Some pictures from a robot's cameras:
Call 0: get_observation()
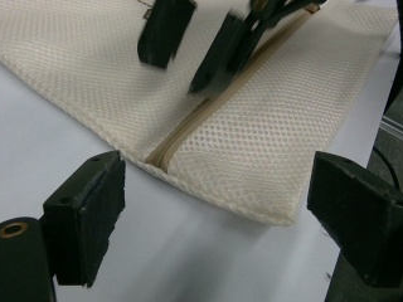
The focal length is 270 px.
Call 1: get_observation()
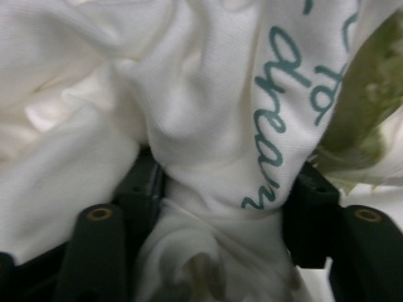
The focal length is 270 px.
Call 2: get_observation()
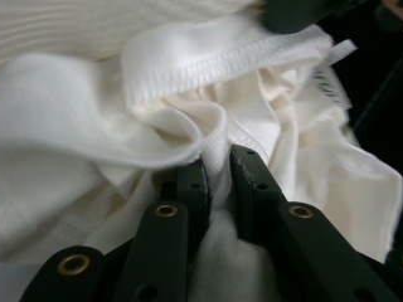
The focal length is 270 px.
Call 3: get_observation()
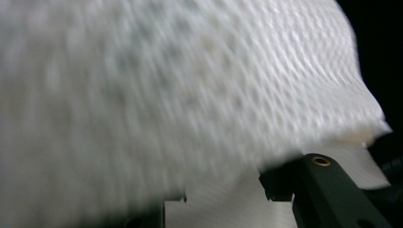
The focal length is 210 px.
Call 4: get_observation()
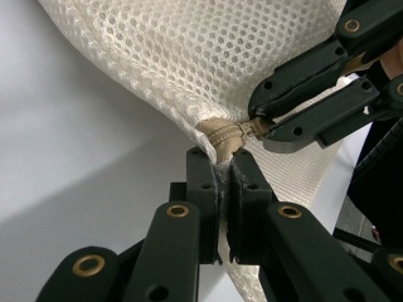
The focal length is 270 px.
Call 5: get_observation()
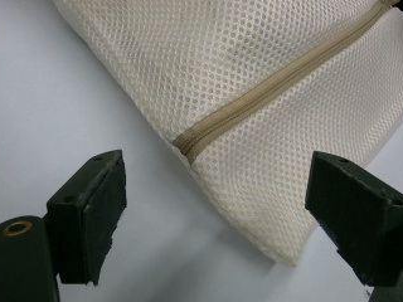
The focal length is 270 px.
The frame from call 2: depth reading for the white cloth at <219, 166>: 9.2 cm.
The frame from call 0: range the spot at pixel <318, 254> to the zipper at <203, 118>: 10.8 cm.
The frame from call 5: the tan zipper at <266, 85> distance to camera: 18.2 cm.
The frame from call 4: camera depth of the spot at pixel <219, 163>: 9.7 cm.
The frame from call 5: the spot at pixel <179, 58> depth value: 17.0 cm.
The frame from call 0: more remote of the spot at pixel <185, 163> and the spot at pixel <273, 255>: The spot at pixel <185, 163>.
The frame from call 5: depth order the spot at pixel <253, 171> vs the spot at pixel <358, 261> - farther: The spot at pixel <253, 171>.
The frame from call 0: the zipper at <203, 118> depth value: 18.9 cm.
